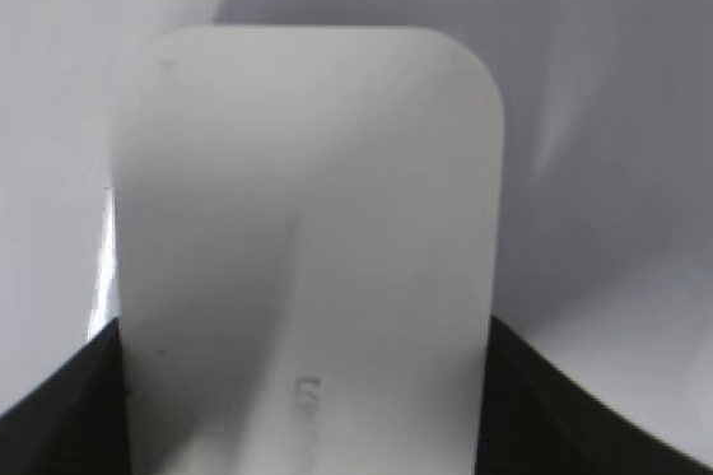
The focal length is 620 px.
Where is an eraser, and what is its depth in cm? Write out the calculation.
Position in the image: (306, 274)
Edges: (120, 290), (490, 290)
Size in pixels = 490 - 120 = 370 px
True size ≈ 5.8 cm
Distance = focal length · true size / size in pixels = 620 · 5.8 / 370 = 9.7 cm
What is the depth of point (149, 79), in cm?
9.0
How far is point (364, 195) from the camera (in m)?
0.093
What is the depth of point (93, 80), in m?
0.142
